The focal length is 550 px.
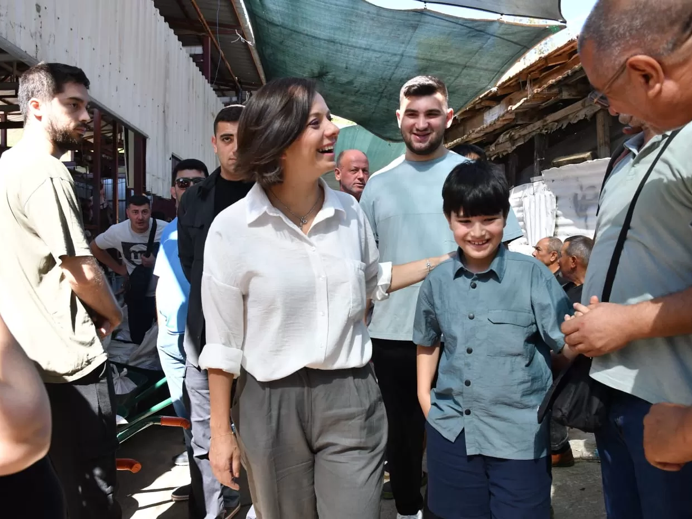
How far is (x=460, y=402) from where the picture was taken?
2.13m

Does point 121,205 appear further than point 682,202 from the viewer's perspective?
Yes

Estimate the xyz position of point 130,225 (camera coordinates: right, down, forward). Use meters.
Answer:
(-1.98, -0.32, 5.02)

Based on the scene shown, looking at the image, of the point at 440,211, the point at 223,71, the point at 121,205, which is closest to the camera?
the point at 440,211

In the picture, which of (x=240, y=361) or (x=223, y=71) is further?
(x=223, y=71)

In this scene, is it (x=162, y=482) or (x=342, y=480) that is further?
(x=162, y=482)

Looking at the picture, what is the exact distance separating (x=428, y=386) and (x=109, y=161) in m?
9.67

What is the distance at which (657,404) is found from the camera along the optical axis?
1242 millimetres

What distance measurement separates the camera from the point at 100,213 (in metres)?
7.17

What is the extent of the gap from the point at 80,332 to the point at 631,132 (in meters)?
2.18

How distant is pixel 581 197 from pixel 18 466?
6891 mm

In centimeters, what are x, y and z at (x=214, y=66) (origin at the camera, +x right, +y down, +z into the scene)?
(-340, -498, 1412)

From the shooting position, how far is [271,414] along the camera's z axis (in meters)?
1.69

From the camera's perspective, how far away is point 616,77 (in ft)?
4.04

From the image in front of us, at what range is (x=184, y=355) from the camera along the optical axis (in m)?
3.41

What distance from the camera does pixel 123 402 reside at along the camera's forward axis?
12.6 feet

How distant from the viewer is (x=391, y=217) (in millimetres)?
2849

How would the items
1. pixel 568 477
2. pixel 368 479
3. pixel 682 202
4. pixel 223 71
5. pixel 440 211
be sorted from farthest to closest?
1. pixel 223 71
2. pixel 568 477
3. pixel 440 211
4. pixel 368 479
5. pixel 682 202

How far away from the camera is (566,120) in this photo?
748cm

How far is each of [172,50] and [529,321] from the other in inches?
330

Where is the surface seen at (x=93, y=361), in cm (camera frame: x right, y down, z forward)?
(-102, 41, 220)

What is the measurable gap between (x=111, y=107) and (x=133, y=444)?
3.82 metres

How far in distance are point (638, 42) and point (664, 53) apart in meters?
0.06
